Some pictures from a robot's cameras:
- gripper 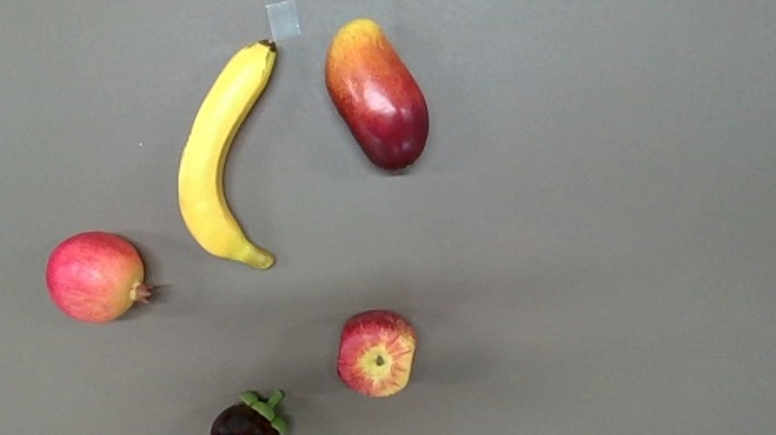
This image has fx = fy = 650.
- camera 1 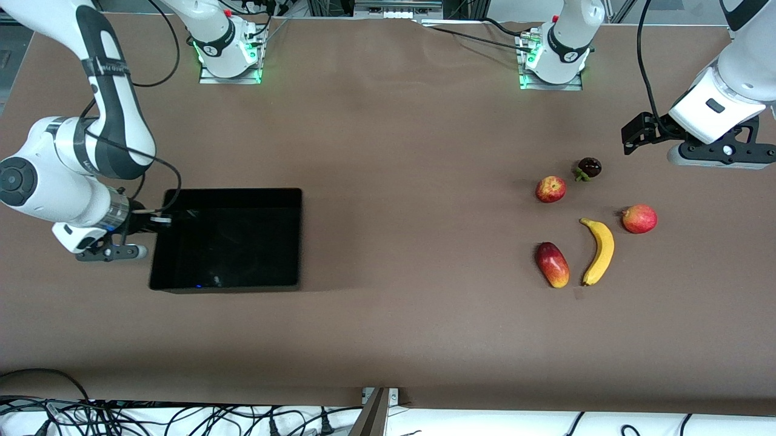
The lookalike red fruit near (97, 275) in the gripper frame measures 0.078 m across.
